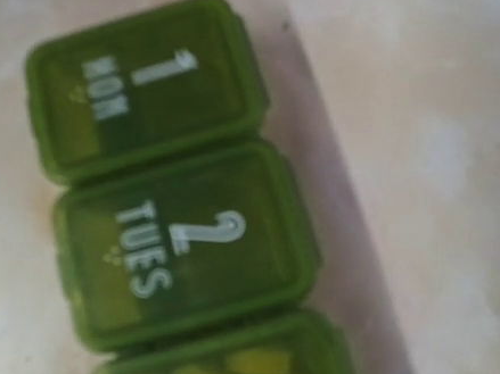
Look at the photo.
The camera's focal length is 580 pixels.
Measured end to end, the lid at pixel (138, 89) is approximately 4.2 centimetres.
